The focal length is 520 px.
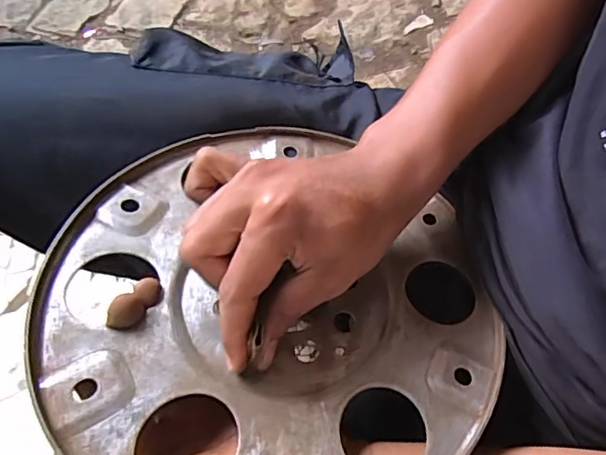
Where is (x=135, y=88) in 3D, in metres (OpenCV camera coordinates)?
(-0.117, -0.101, 0.396)

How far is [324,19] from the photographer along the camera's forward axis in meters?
1.045

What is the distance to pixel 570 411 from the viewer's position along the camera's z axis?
0.305 metres

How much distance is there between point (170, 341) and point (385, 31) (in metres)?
0.867

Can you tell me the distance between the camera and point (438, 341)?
12.57 inches

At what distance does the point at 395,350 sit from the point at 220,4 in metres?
0.975

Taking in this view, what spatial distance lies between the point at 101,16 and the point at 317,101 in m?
0.901

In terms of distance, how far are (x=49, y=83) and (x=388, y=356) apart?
0.981ft

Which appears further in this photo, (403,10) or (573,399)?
(403,10)

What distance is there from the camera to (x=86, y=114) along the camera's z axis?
387 mm

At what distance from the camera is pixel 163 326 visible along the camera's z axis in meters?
0.311

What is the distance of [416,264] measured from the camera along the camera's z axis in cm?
35.2

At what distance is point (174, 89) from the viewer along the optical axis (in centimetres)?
40.0

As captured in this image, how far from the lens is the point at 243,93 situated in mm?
407

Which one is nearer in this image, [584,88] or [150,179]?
[584,88]

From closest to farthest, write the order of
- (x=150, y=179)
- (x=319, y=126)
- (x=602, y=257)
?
1. (x=602, y=257)
2. (x=150, y=179)
3. (x=319, y=126)

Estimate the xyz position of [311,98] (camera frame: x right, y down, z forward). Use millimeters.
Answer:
(9, -104, 421)

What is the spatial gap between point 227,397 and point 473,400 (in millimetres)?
136

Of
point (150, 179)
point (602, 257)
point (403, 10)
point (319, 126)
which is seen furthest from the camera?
point (403, 10)

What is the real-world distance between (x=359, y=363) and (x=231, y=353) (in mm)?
75

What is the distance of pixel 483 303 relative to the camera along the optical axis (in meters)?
0.333

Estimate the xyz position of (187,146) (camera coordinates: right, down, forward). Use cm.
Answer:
(-7.9, -5.9, 38.9)
